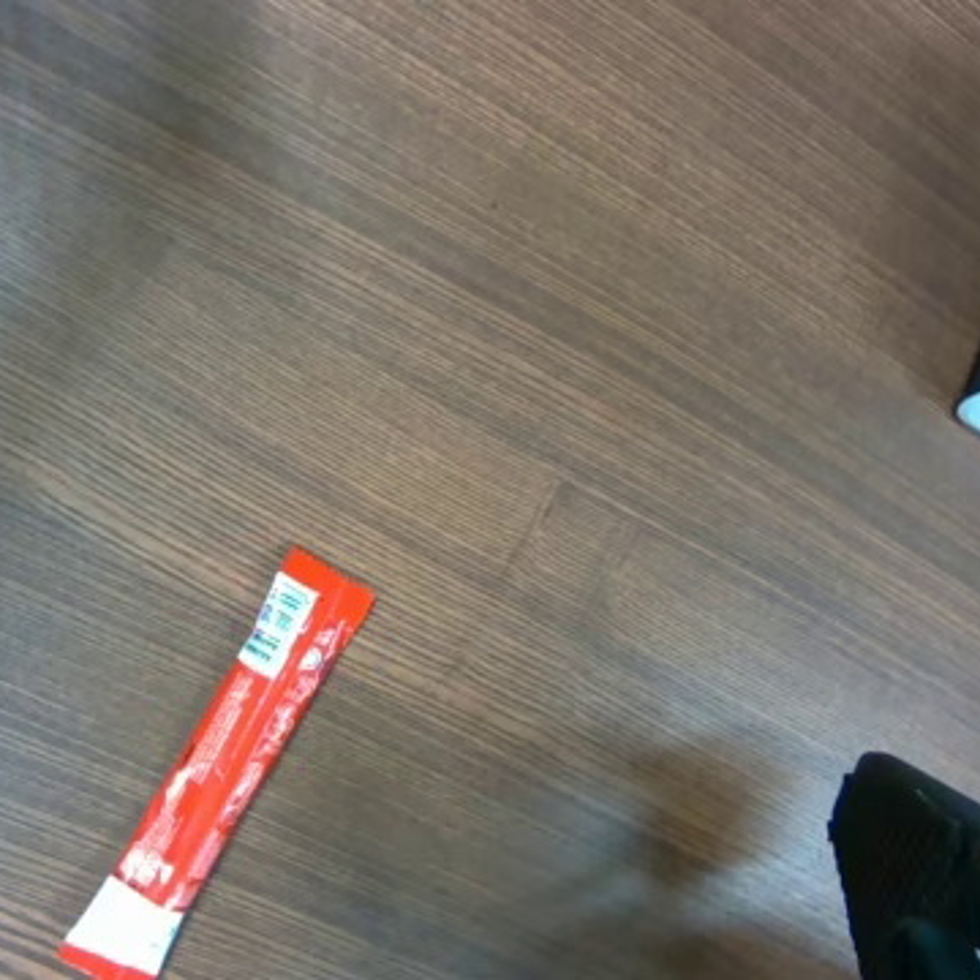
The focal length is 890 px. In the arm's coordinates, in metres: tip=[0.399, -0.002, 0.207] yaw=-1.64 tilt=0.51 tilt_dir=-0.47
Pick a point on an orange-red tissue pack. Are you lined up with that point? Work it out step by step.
Orange-red tissue pack: pixel (319, 602)
Spot straight below the gripper: (264, 594)
Gap right in the picture ≈ 0.019 m
Gap up in the picture ≈ -0.003 m
Picture right, in the arm's axes = (cos(yaw), sin(yaw)) = (cos(-1.64), sin(-1.64)) = (-0.069, -0.998)
Picture up, in the arm's axes = (-sin(yaw), cos(yaw)) = (0.998, -0.069)
Move = gap right × picture right + gap up × picture up = 0.019 × (-0.069, -0.998) + (-0.003) × (0.998, -0.069) = (-0.004, -0.019) m
Target = tip + move = (0.399, -0.002) + (-0.004, -0.019) = (0.395, -0.021) m
Length of the move = √((-0.004)² + (-0.019)²) = 0.019 m
Lined up (within 0.02 m)? 0.019 < 0.02, so yes
